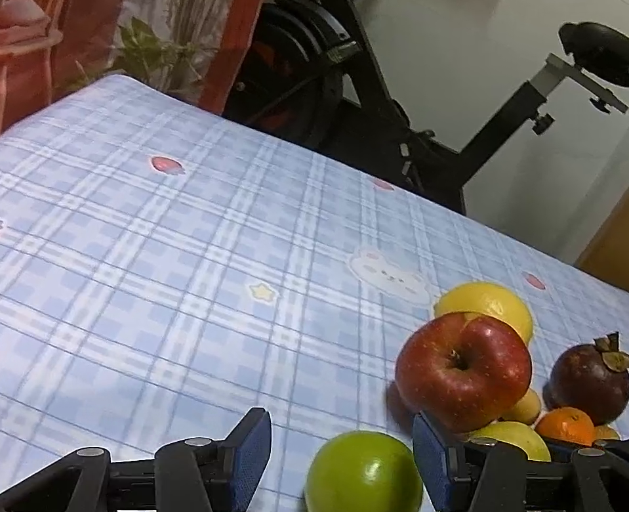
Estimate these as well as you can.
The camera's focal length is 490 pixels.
(1) Could you estimate how far pixel 10,377 is from the camera?
Solution: The camera is 16.7 cm from pixel 10,377.
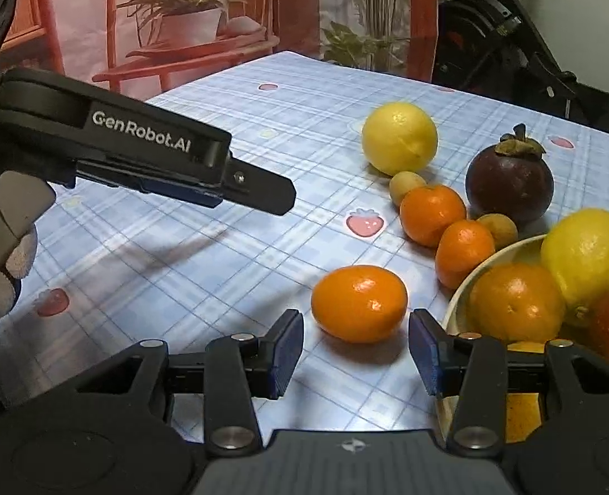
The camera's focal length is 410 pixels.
(2) Could you estimate how far pixel 14,24 is from the camera?
Solution: The camera is 59.9 cm from pixel 14,24.
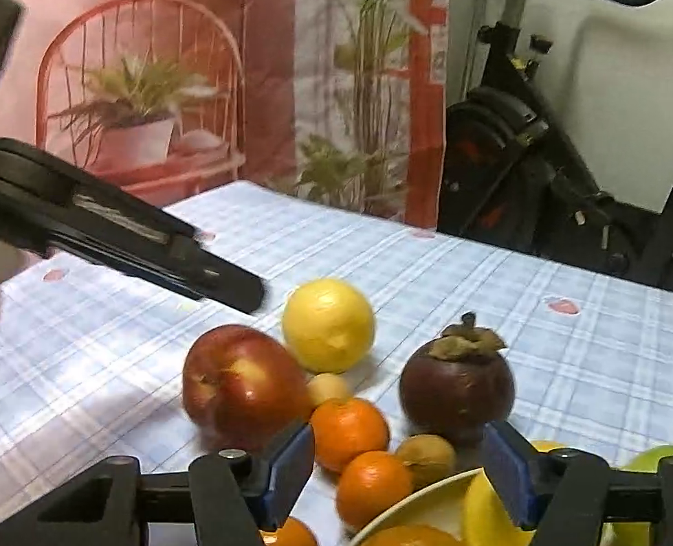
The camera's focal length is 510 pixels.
(3) Could you estimate how far pixel 462,223 is from the camera?
Solution: The camera is 125.4 cm from pixel 462,223.
